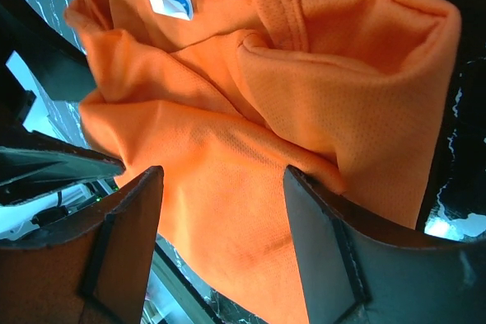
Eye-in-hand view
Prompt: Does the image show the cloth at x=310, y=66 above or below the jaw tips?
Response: above

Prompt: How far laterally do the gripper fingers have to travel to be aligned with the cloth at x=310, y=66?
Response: right 2.9 centimeters

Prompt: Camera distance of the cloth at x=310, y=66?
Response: approximately 10.6 centimeters

